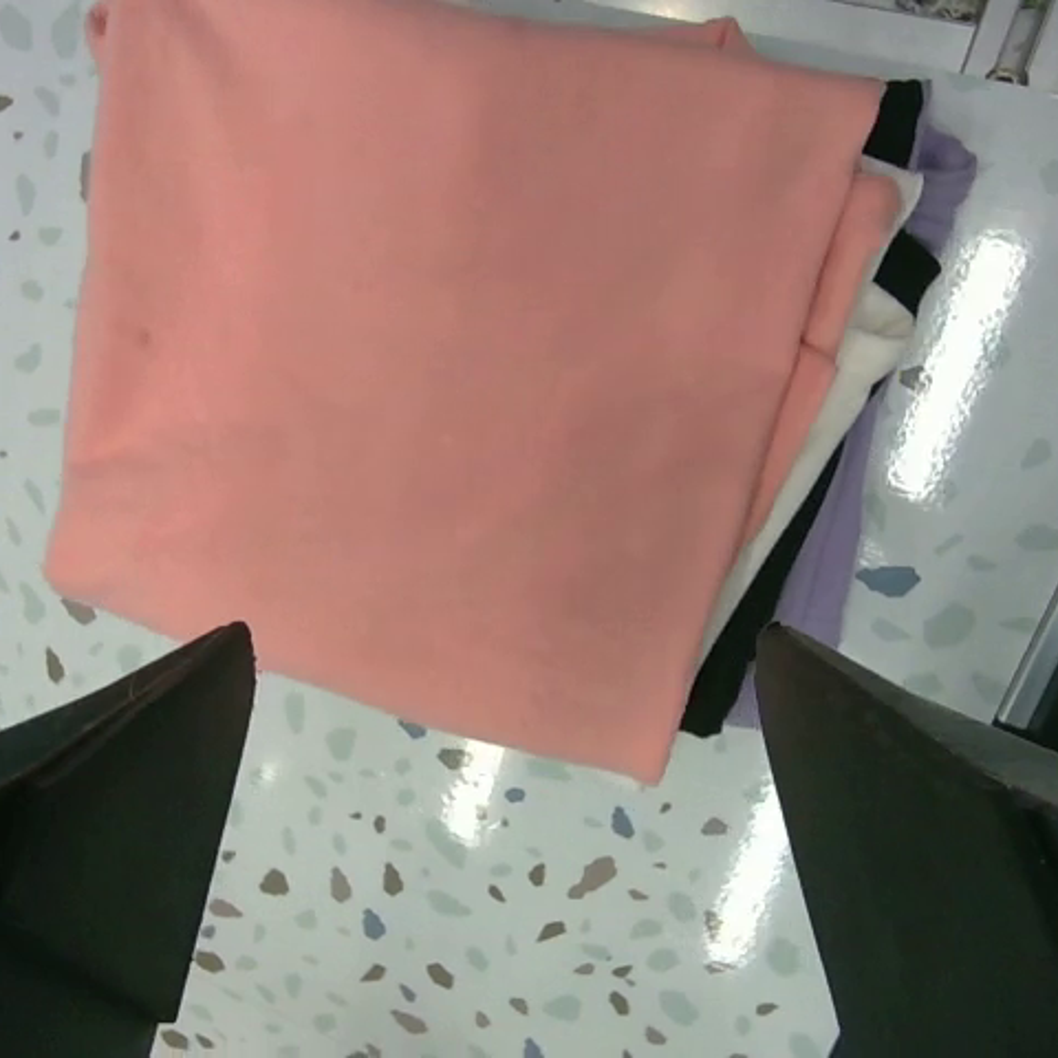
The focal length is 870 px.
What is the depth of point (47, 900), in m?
0.084
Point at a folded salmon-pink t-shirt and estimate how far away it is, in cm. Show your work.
Position in the image: (448, 375)
Endpoints: (76, 354), (821, 411)
Size in the image = sqrt((821 - 76)**2 + (411 - 354)**2) = 747 px
Physical size ~ 25.0 cm
Distance from the camera = focal length * physical size / size in the image = 870 * 25.0 / 747 = 29.1 cm
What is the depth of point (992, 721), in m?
0.326
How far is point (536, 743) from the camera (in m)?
0.303
